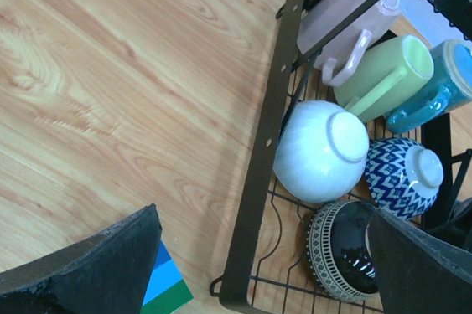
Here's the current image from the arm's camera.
Operator: In this gripper-camera view, which is closer to the fingertips: the blue mug seen at (454, 88) or the white bowl seen at (321, 153)? Format: JSON
Robot: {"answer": "white bowl"}
Operator: Looking across the image horizontally, which side of the patterned bowl seen at (335, 245) are the gripper fingers on? Format: JSON
Robot: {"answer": "left"}
Operator: Which is it in the photo: is the pink mug seen at (343, 52) up or down from the patterned bowl seen at (335, 245)? Format: JSON
Robot: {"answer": "up"}
Operator: As the image shows it, is the blue mug seen at (454, 88) left or right of the pink mug seen at (343, 52)? Format: JSON
Robot: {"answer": "right"}
Operator: Toward which side of the picture must the green mug seen at (395, 69) be pushed to come into line with the gripper? Format: JSON
Robot: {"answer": "left"}
